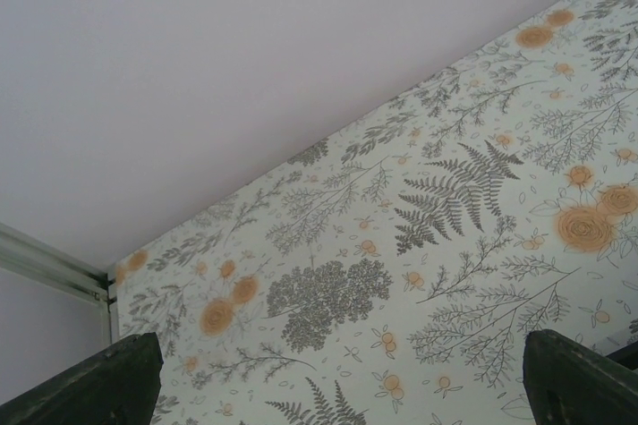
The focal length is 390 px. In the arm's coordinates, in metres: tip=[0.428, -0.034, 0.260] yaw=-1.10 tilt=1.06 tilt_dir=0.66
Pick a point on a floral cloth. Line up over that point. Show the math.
Floral cloth: at (493, 215)
Going straight down, the gripper lands: below the image
Gap right in the image: about 0.073 m
Gap up in the image: about 0.181 m
Image right, in the arm's axes = (cos(yaw), sin(yaw)) = (cos(-1.10), sin(-1.10)) = (0.454, -0.891)
Image up, in the arm's axes = (-sin(yaw), cos(yaw)) = (0.891, 0.454)
Move = gap right * image right + gap up * image up = 0.073 * (0.454, -0.891) + 0.181 * (0.891, 0.454) = (0.194, 0.017) m
Target = tip + move = (0.428, -0.034) + (0.194, 0.017) = (0.622, -0.017) m
Length of the move = sqrt(0.194^2 + 0.017^2) = 0.195 m
Lined up already (within 0.02 m)? 0.195 >= 0.02, so no
